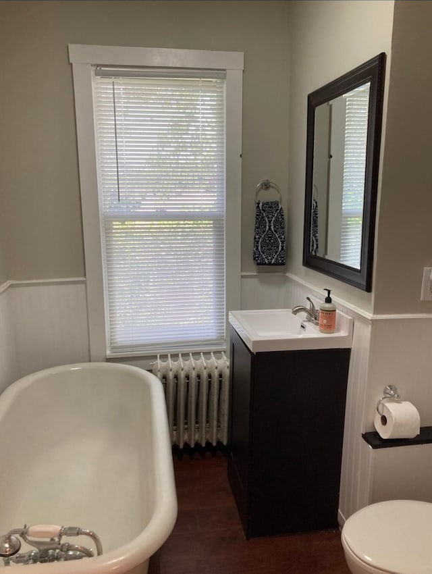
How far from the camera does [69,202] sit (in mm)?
2473

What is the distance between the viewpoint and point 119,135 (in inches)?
97.1

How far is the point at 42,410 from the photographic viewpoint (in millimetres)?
2344

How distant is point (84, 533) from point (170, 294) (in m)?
1.58

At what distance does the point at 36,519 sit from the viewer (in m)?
1.90

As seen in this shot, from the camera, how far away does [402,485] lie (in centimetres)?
180

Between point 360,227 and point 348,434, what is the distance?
35.2 inches

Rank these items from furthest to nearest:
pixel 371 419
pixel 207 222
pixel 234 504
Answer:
pixel 207 222, pixel 234 504, pixel 371 419

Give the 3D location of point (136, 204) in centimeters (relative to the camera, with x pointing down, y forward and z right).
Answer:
(-47, 255, -46)

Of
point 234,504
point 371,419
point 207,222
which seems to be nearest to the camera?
point 371,419

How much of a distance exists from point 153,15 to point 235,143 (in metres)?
0.79

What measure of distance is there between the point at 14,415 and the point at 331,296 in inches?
63.1

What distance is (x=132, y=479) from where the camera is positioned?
84.0 inches

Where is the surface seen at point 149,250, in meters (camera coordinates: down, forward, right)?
(-0.21, 2.60, -0.39)

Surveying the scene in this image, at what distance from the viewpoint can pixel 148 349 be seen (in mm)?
2684

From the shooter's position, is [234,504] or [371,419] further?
[234,504]

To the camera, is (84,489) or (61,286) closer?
(84,489)

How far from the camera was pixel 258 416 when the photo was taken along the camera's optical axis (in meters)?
1.90

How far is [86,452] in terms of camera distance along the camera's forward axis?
2.35 metres

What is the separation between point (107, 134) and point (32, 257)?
0.81m

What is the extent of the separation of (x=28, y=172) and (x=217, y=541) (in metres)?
2.08

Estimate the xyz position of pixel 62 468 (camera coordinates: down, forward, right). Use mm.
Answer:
(911, 2227, -772)
